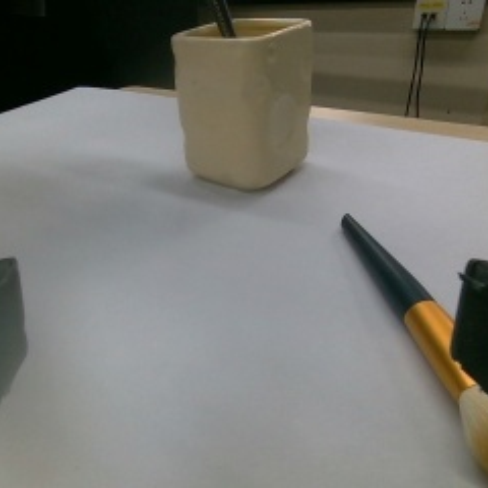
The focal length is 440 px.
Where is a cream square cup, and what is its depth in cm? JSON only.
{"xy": [242, 74], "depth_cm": 28.2}
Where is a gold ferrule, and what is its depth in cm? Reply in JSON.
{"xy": [430, 322], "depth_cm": 18.6}
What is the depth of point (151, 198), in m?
0.34
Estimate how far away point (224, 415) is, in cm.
17.5
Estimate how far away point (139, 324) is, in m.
0.23
